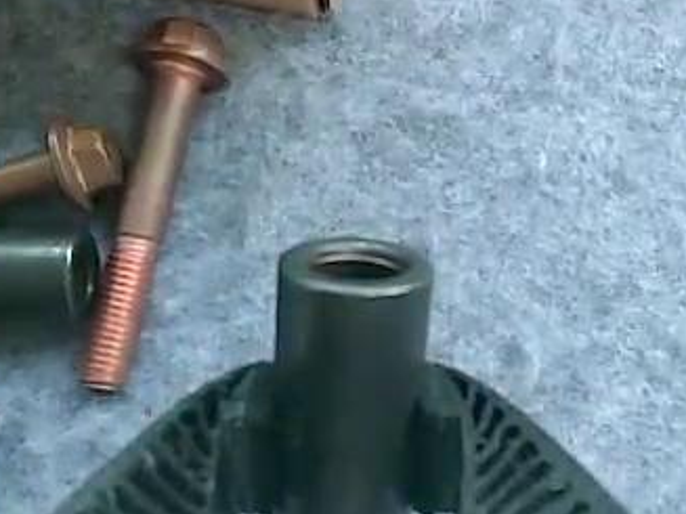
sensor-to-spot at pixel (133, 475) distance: 0.11 meters
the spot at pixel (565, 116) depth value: 0.20 meters
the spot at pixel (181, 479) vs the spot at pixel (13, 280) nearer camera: The spot at pixel (181, 479)
